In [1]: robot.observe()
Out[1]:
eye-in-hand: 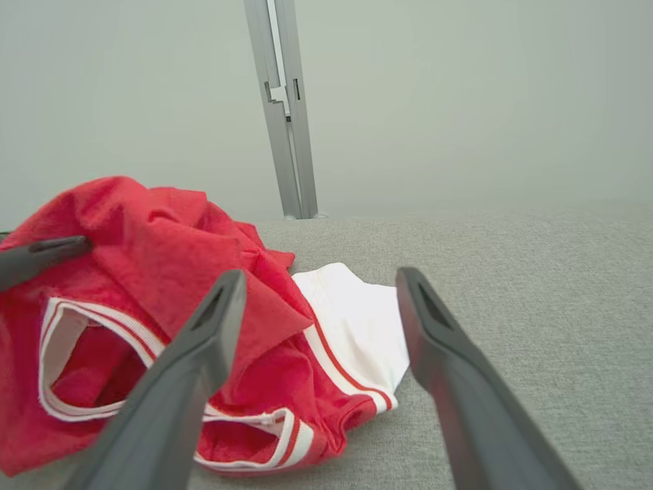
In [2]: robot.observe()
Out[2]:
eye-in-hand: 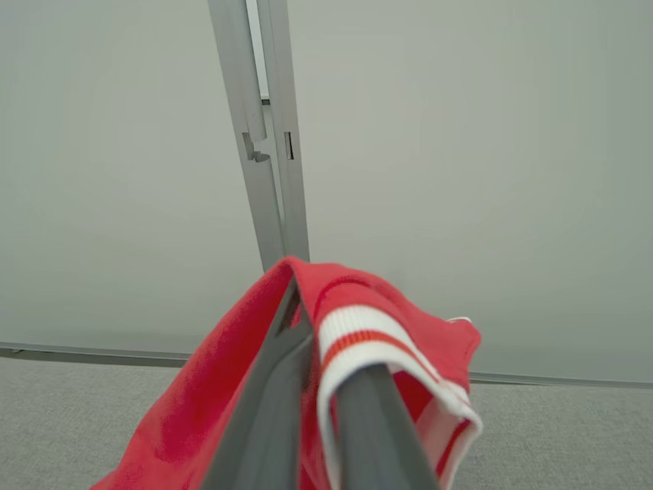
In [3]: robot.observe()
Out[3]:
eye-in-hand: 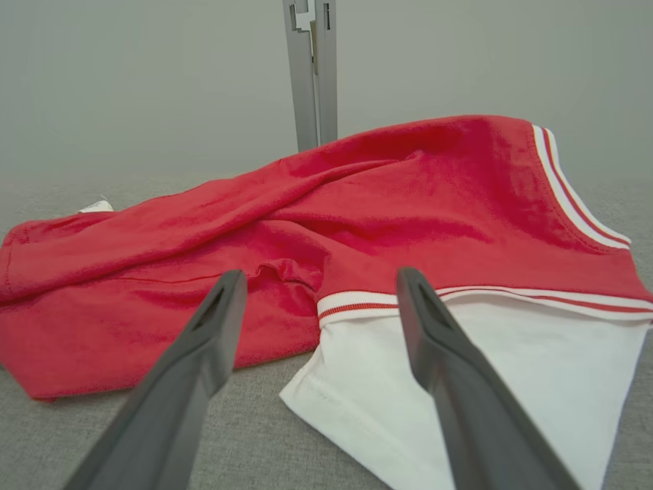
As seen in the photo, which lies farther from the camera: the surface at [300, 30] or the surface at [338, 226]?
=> the surface at [300, 30]
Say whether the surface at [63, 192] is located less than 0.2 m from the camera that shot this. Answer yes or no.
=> no
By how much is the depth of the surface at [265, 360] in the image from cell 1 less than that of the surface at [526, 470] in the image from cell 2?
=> 0.063 m
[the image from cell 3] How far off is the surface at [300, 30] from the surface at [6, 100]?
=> approx. 0.631 m
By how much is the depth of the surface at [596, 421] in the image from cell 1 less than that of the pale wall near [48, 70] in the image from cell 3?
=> 0.465 m
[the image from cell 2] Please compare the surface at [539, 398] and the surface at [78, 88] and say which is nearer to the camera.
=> the surface at [539, 398]
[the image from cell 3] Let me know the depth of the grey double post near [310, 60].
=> approx. 0.614 m
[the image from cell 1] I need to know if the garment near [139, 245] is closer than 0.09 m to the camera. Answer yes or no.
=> no
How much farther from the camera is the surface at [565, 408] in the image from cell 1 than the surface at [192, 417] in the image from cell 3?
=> 0.145 m
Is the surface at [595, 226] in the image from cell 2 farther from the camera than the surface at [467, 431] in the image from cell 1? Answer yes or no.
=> yes
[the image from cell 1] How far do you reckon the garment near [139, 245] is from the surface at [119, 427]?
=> approx. 0.141 m
